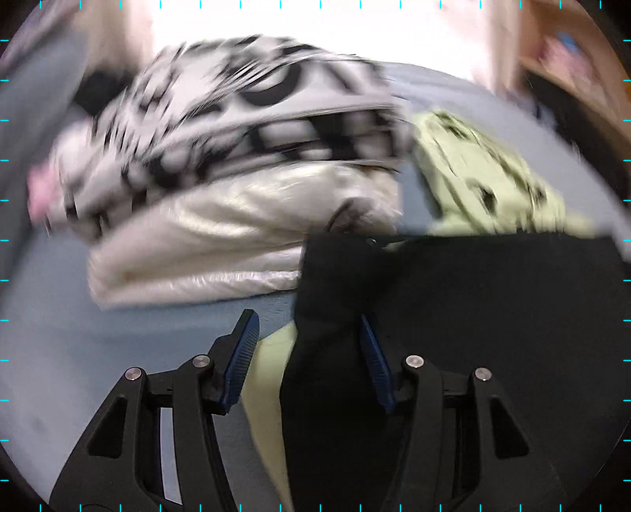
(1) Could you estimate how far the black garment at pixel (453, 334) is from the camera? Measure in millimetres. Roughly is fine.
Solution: Depth: 127 millimetres.
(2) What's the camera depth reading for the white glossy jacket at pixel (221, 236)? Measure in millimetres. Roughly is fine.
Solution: I'd say 133 millimetres.
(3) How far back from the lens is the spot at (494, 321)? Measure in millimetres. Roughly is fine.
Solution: It's roughly 129 millimetres from the lens.
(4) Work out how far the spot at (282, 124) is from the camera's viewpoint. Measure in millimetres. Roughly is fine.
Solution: Around 118 millimetres.
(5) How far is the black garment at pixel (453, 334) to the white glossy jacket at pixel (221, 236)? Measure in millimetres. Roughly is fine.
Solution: My estimate is 152 millimetres.
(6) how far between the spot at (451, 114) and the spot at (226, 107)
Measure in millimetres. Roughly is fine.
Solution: Roughly 547 millimetres in a straight line.
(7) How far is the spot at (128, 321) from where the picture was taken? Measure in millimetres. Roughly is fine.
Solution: Depth: 157 millimetres.
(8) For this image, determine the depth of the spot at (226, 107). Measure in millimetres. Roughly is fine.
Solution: 114 millimetres.
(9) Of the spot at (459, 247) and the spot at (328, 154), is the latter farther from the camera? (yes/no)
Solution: no
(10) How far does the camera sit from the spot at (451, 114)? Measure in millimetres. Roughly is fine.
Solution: The camera is 436 millimetres from the spot at (451, 114).
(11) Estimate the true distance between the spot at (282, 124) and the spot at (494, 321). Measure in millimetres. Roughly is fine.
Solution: It's about 185 millimetres.
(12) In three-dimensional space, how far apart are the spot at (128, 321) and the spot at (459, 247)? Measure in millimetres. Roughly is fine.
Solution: approx 277 millimetres
